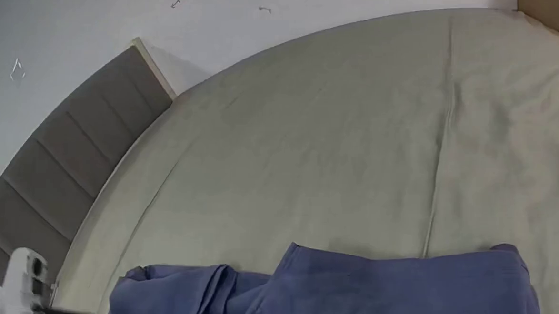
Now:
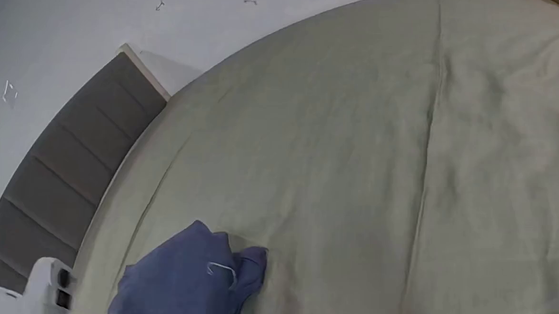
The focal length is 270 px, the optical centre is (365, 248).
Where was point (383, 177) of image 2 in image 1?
[393, 197]
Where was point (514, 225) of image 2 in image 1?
[513, 250]
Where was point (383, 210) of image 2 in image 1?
[392, 228]
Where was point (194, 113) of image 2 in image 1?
[201, 115]
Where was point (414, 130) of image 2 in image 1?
[423, 154]
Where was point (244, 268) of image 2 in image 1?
moved
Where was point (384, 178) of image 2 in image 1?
[393, 198]
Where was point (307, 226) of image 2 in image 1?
[316, 239]
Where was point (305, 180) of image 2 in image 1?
[316, 194]
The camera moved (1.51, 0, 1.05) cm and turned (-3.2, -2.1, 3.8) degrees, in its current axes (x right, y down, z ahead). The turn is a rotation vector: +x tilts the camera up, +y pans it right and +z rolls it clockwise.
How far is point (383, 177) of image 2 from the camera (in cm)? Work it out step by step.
In image 1: (393, 197)
Lens distortion: small
With the camera's turn undone = (393, 197) rotated by (3.2, 2.1, -3.8) degrees = (399, 179)
Shift in x = 399 - 383 = 16 px
Pixels from centre = 399 - 365 = 34 px
Depth = (focal length * move right - pixels from centre * move ahead) / shift = (270 * 1.51 - 34 * 1.05) / 16 = (407.7 - 35.7) / 16 = 372 / 16 = 23.2 cm
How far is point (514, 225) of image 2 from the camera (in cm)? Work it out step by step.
In image 1: (513, 250)
Lens distortion: too large to triangulate
Depth by eye: about 17.5 cm
